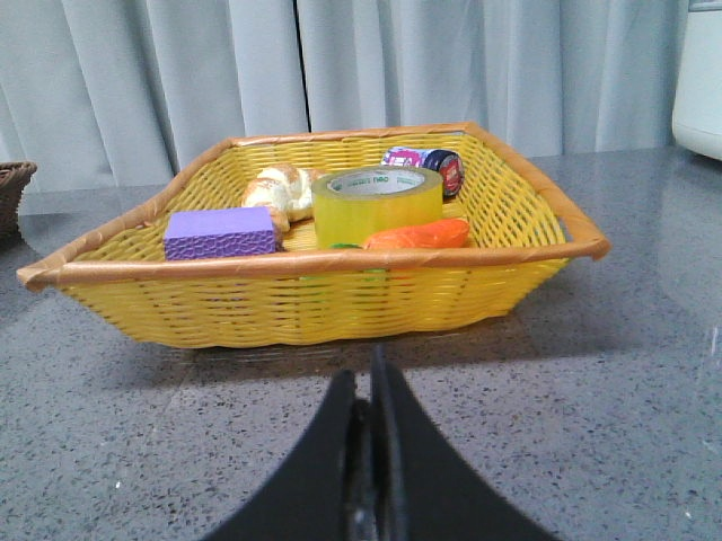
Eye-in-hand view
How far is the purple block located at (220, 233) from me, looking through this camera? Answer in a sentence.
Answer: Its depth is about 0.309 metres.
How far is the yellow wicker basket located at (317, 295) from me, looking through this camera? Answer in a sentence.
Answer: Its depth is about 0.280 metres.
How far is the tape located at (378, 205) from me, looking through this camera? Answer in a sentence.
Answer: Its depth is about 0.416 metres.
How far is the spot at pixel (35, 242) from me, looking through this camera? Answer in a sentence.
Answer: Its depth is about 0.578 metres.
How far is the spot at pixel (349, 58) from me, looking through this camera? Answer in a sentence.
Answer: Its depth is about 0.725 metres.
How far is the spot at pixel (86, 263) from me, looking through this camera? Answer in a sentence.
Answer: Its depth is about 0.271 metres.
